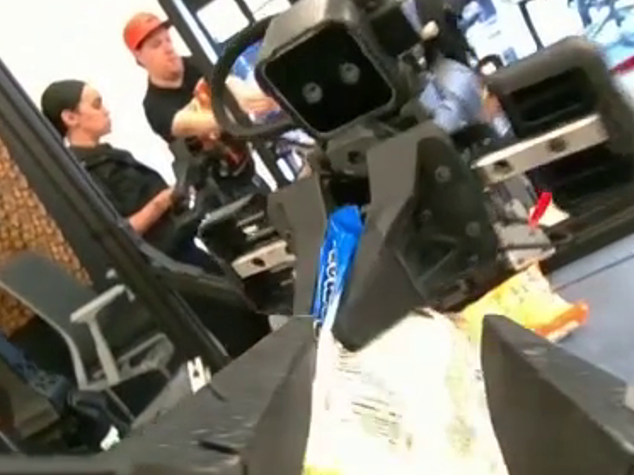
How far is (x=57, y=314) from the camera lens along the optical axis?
2.506 meters

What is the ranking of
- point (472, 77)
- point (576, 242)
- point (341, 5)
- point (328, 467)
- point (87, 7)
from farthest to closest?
point (87, 7) → point (576, 242) → point (472, 77) → point (341, 5) → point (328, 467)

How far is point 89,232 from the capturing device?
2.138ft

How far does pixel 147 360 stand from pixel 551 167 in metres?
2.680

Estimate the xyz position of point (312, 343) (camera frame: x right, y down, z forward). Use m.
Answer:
(-0.001, 0.018, 0.096)

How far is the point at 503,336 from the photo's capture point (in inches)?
3.63

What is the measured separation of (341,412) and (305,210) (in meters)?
0.091

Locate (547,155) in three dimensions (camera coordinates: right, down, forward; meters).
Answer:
(0.082, -0.029, 0.192)

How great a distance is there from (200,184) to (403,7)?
171.3cm

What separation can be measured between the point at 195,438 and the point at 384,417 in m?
0.094

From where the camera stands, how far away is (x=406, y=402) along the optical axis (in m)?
0.154

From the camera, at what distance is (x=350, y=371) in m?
0.155

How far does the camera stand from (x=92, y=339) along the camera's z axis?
8.290ft

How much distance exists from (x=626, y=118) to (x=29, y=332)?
108.52 inches

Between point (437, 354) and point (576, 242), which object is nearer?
point (437, 354)

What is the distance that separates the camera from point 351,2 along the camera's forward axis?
0.211 meters

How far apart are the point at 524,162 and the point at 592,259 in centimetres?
46.2

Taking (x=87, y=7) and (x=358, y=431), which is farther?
(x=87, y=7)

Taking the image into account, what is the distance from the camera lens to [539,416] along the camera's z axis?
7.8 cm

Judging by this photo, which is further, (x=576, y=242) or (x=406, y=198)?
(x=576, y=242)

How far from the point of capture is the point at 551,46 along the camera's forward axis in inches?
7.07

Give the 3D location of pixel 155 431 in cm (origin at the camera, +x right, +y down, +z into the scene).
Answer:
(-1.8, 2.2, 6.4)

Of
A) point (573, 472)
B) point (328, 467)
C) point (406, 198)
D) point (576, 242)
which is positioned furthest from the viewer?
point (576, 242)
